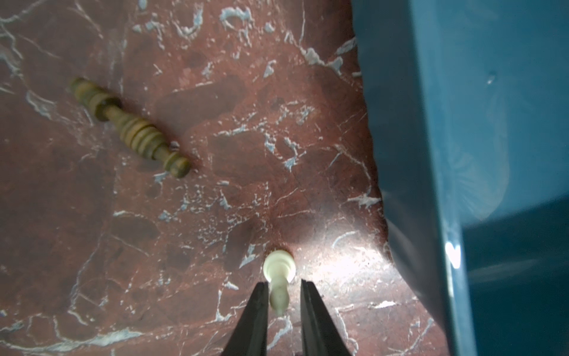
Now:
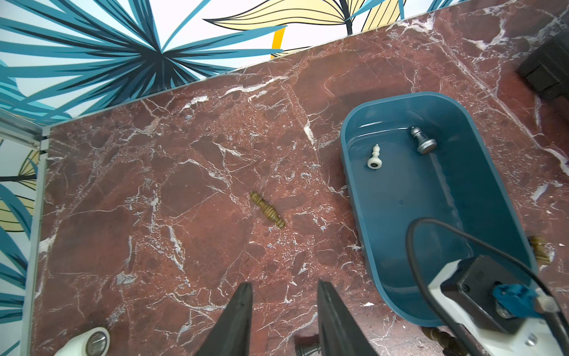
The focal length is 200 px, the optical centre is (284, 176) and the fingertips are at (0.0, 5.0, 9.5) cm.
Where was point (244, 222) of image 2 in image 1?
[90, 168]
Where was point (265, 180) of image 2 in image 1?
[118, 41]
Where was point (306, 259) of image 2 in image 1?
[254, 236]
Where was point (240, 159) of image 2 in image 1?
out of view
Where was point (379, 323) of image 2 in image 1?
[400, 332]
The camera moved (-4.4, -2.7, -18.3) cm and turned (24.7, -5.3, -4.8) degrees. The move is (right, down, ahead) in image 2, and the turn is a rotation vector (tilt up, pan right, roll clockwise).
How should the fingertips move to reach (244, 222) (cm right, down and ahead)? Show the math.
In image 1: (90, 168)
Lens distortion: small
Without the rotation = (90, 168) rotated by (-24.7, 5.3, 4.8) degrees = (111, 239)
Disparity in x = 111 - 244 = -133 px
Pixels from centre = 111 - 284 = -173 px
Depth = (focal length · move right - pixels from centre · move ahead) / disparity = (200 · (-4.4) - (-173) · (-18.3)) / (-133) = (-880 - 3165.9) / (-133) = -4045.9 / (-133) = 30.4 cm
Right of the camera ≈ -6.0 cm
Down from the camera ≈ 6.6 cm
From the fingertips = (right, down, depth) - fingertips = (-6.0, 6.6, 30.4) - (0.0, 5.0, 9.5) = (-6.0, 1.6, 20.9) cm
Is that point where the fingertips would close? no
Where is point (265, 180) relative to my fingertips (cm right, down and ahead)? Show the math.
In image 1: (118, 41)
Lens distortion: small
Without the rotation = (118, 41) rotated by (-24.7, 5.3, 4.8) degrees = (176, 138)
Disparity in x = 176 - 265 = -89 px
Pixels from centre = 176 - 284 = -108 px
Depth = (focal length · move right - pixels from centre · move ahead) / disparity = (200 · (-4.4) - (-108) · (-18.3)) / (-89) = (-880 - 1976.4) / (-89) = -2856.4 / (-89) = 32.1 cm
Right of the camera ≈ -3.0 cm
Down from the camera ≈ 0.5 cm
From the fingertips = (right, down, depth) - fingertips = (-3.0, 0.5, 32.1) - (0.0, 5.0, 9.5) = (-3.0, -4.5, 22.6) cm
Is that point where the fingertips would close? no
